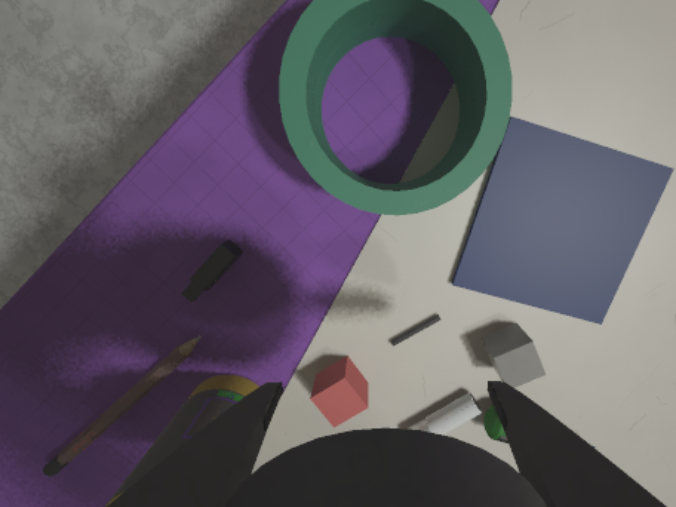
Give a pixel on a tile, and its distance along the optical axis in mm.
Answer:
(559, 221), 193 mm

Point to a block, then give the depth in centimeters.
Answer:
(340, 392), 21.2 centimeters

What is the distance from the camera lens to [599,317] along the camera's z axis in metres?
0.20

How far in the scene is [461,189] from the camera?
15.3 centimetres

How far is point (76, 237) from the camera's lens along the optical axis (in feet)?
0.76

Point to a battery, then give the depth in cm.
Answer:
(449, 415), 22.4 cm

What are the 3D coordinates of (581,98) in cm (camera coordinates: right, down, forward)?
(13.6, -8.6, 17.9)

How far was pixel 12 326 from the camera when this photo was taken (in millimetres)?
250

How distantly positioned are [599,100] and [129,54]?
2.866ft

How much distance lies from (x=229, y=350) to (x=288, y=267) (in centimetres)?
6.9

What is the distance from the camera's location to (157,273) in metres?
0.23

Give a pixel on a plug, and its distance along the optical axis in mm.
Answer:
[212,270], 213 mm

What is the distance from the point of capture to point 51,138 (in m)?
0.84

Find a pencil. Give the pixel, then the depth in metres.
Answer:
(120, 406), 0.248 metres

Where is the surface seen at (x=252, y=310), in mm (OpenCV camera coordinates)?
(-51, 36, 232)

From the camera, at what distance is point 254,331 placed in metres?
0.24

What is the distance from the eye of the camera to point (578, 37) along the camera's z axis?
0.566 feet
